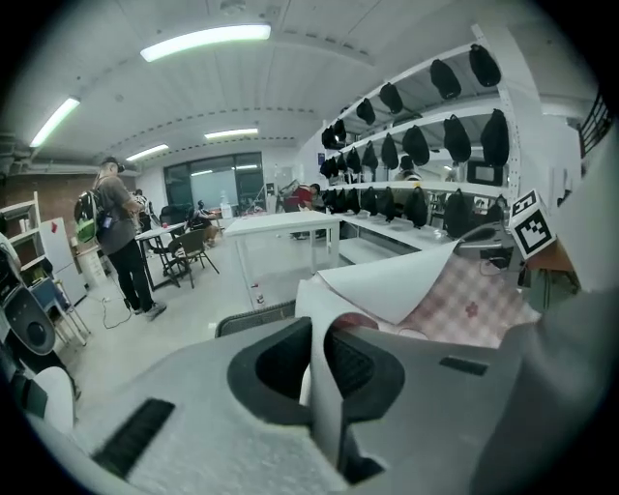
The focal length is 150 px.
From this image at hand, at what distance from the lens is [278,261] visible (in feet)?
7.033

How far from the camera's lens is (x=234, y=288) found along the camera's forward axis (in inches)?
59.93

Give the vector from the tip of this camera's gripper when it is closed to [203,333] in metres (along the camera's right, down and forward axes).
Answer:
(-0.872, 0.660, 0.832)

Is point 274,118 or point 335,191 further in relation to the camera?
point 274,118

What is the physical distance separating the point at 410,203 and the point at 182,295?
92.86 inches

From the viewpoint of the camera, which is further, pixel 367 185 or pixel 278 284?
pixel 278 284

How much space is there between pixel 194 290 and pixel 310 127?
4.482m

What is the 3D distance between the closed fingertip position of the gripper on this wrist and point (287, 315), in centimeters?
28.1

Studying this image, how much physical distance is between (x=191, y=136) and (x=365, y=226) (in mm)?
4550

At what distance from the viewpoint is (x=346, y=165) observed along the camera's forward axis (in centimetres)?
133.4

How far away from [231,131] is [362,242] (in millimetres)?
3510

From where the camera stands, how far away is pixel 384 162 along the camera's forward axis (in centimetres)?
95.1

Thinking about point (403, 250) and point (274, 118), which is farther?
point (274, 118)

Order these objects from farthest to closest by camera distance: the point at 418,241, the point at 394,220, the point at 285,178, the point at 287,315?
the point at 285,178 > the point at 394,220 > the point at 418,241 > the point at 287,315

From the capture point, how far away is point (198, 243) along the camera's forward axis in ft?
5.050

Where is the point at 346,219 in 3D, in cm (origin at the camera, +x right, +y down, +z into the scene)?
(44.6, -31.4, 167.2)

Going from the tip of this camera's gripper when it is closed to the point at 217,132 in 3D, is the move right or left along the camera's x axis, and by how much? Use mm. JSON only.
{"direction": "left", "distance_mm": 1969}

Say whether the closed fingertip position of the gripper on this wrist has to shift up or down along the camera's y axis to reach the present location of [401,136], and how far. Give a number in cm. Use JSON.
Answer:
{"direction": "up", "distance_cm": 91.2}

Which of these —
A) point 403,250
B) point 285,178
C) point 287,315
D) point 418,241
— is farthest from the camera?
point 285,178

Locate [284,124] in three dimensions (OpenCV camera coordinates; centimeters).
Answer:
(-61.3, -313.8, 306.6)

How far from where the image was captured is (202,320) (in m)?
1.063

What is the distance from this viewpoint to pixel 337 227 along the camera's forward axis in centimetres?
107.7

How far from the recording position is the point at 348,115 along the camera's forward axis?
48.38 inches

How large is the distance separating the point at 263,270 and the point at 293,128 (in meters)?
3.861

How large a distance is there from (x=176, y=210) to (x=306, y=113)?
3325 mm

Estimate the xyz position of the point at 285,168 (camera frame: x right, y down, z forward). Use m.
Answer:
(-0.724, -2.456, 4.244)

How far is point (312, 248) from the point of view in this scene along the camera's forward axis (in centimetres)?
162.3
